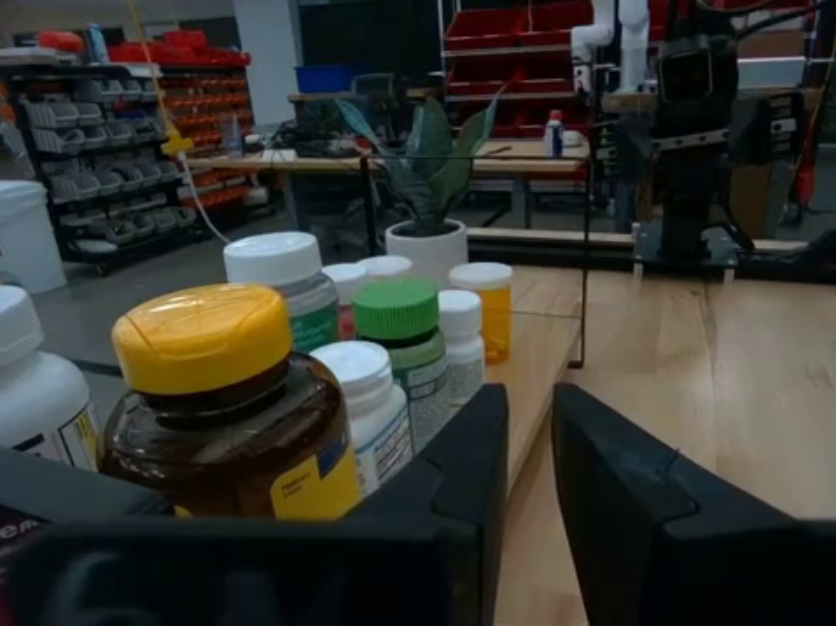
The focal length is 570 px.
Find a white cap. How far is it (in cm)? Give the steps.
Position in the image: (270, 259)
Opposite edges: (224, 259), (319, 259)
Size in pixels = 319 - 224 = 95 px
True size ≈ 4.9 cm
Depth = focal length · true size / size in pixels = 570 · 4.9 / 95 = 29.4 cm
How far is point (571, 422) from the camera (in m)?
0.089
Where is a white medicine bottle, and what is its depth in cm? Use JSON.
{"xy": [460, 303], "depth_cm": 32.0}
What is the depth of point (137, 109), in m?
3.805
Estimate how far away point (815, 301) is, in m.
0.624
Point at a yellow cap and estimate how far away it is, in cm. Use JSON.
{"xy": [205, 336], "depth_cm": 15.0}
